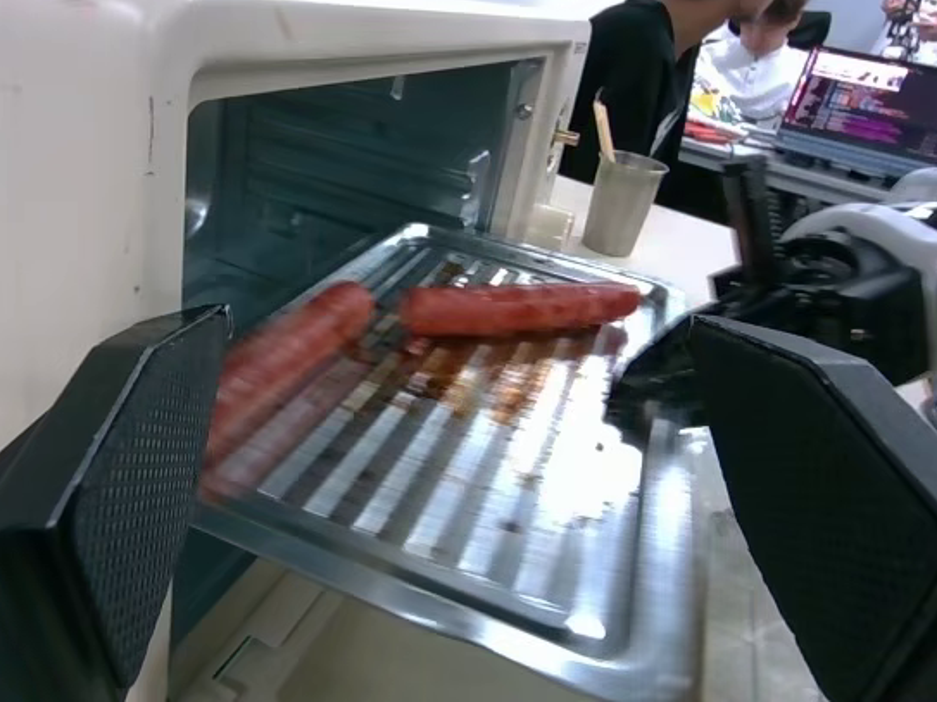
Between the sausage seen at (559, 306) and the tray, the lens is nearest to the tray.
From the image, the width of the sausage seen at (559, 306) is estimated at 2 centimetres.
